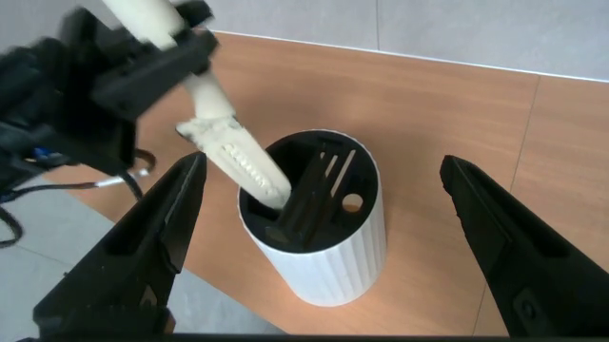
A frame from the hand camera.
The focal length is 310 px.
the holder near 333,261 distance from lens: 0.312 m
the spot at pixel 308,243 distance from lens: 0.297 m
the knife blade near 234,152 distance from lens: 0.287 m
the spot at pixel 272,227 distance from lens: 0.306 m
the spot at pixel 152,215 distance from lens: 0.100 m
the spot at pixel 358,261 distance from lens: 0.341 m
